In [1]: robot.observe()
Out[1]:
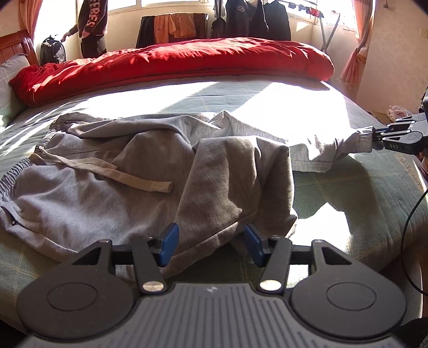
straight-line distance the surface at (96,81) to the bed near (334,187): 90.8 centimetres
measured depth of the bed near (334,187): 29.2 centimetres
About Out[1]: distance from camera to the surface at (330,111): 54.9 centimetres
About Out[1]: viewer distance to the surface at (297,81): 78.6 centimetres
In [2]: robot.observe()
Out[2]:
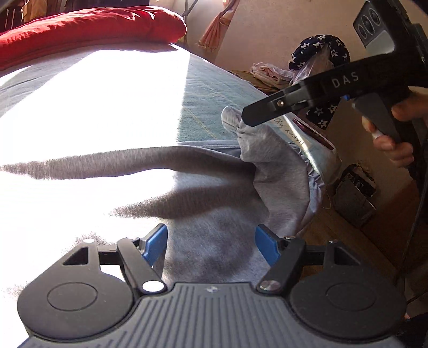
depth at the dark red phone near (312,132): 51.6 centimetres
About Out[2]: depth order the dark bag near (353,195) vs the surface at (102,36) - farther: the dark bag near (353,195)
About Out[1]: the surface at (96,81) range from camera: 67.5 centimetres
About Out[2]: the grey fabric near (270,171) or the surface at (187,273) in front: the surface at (187,273)
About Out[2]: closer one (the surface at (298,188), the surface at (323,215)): the surface at (298,188)
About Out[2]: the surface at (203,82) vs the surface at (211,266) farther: the surface at (203,82)
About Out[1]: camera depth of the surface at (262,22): 124.8 centimetres
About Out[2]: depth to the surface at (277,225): 19.0 centimetres
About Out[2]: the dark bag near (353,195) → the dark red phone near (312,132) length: 103.4 centimetres
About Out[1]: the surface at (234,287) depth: 5.9 centimetres
